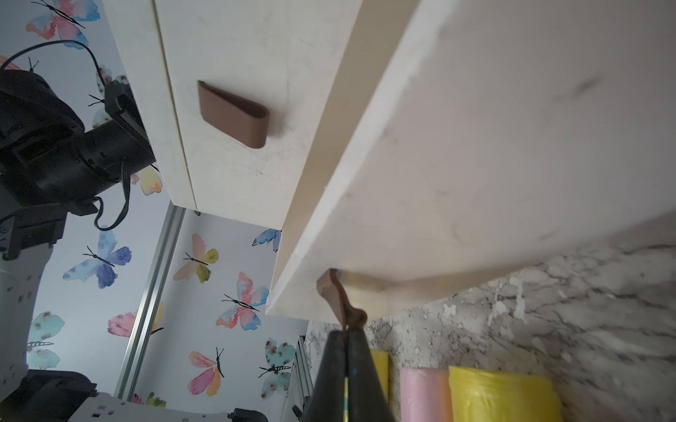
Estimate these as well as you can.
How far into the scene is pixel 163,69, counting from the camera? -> 11.5 cm.
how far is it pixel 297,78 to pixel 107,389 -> 82.1 cm.
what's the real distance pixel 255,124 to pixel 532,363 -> 20.4 cm.
